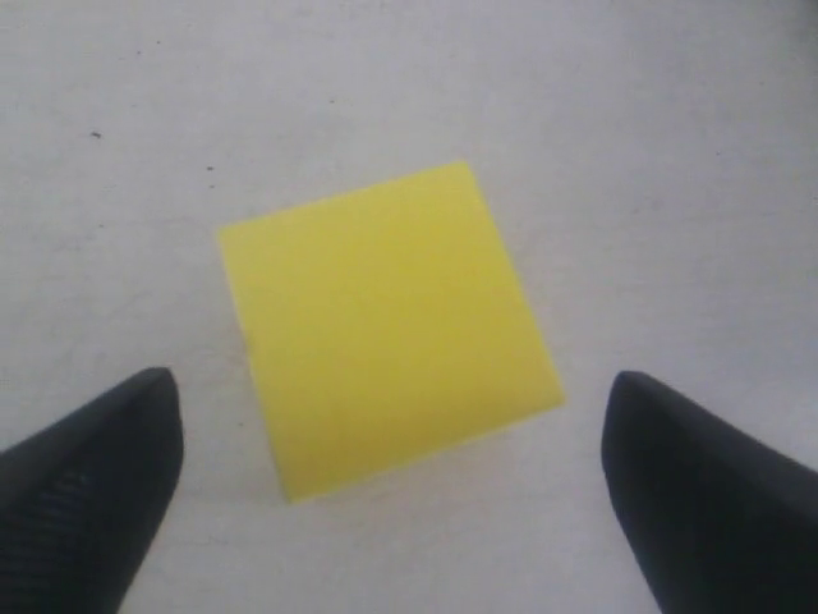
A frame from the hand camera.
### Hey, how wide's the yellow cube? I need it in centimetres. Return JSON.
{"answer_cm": 6.0}

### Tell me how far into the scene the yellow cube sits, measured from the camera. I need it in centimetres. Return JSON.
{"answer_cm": 12.9}

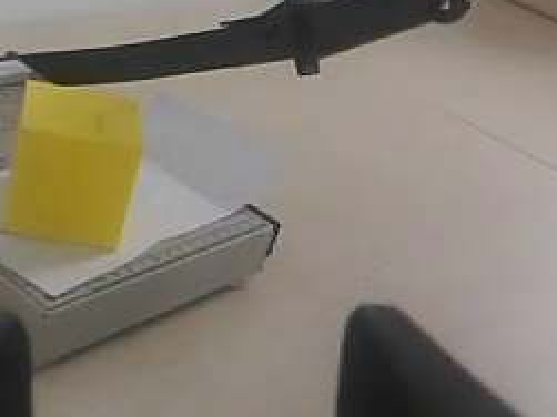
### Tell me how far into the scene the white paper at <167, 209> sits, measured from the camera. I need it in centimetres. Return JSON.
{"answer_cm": 59.9}

